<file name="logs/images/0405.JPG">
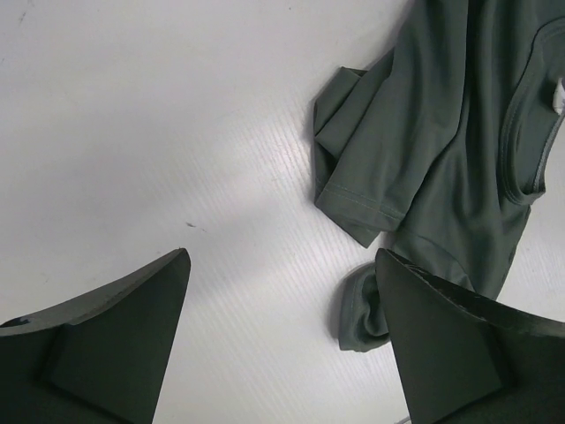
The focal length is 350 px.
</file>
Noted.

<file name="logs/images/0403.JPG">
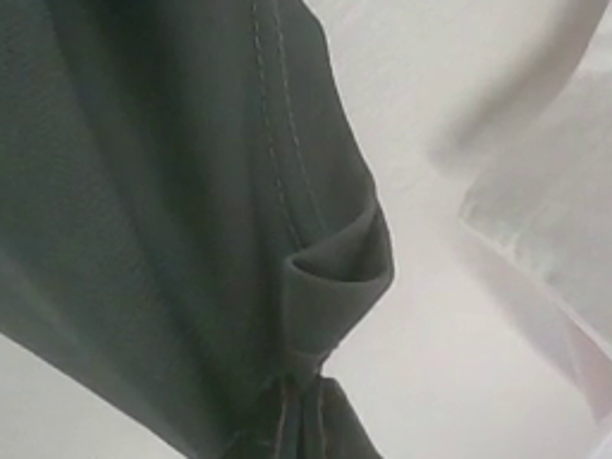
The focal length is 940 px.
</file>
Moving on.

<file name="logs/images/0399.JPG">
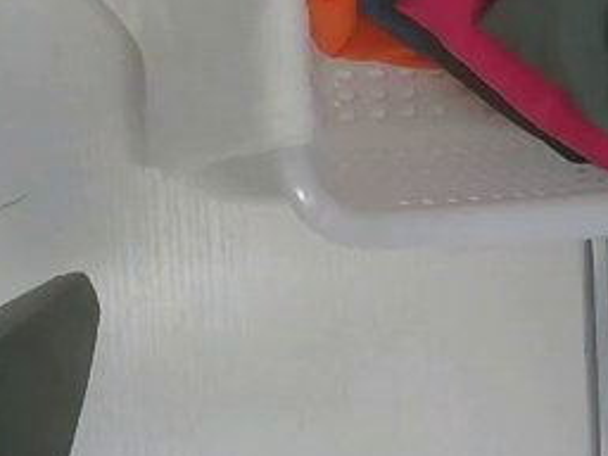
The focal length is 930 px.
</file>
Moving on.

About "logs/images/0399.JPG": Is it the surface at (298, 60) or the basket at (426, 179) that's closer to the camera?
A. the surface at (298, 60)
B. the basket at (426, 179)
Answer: A
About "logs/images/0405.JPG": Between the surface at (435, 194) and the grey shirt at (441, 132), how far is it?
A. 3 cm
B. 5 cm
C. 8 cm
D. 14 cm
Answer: B
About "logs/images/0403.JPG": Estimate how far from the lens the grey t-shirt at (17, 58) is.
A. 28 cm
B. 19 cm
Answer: B
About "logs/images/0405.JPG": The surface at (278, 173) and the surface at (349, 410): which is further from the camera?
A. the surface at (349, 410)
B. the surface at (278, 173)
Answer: A
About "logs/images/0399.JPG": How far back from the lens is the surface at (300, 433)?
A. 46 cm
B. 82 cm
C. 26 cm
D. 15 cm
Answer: A
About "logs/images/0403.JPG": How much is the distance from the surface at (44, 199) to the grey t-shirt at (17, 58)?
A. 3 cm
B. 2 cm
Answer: A
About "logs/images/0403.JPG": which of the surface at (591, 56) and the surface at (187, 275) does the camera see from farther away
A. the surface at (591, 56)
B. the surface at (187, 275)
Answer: A
